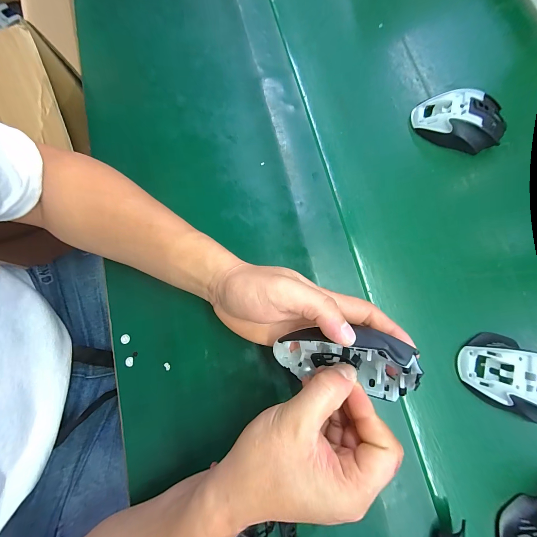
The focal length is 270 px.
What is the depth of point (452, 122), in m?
0.33
